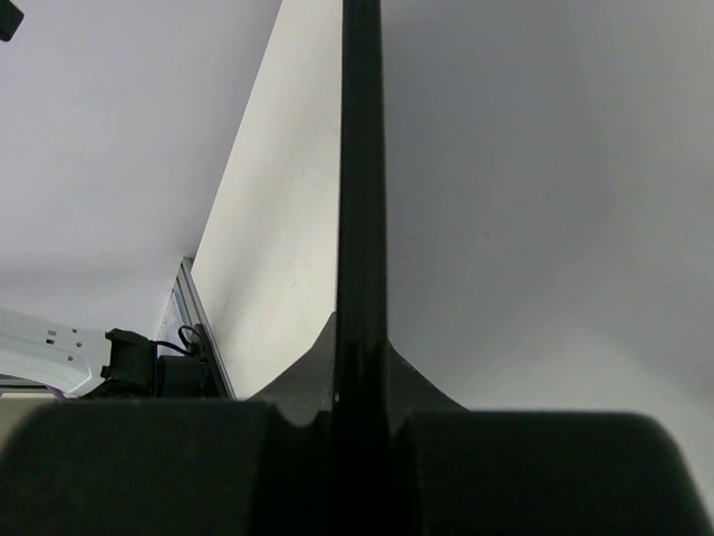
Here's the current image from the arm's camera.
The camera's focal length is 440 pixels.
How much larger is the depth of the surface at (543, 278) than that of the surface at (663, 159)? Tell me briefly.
37 millimetres farther.
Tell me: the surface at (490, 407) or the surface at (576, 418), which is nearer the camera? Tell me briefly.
That would be the surface at (576, 418).
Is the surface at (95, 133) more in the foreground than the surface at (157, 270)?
Yes.
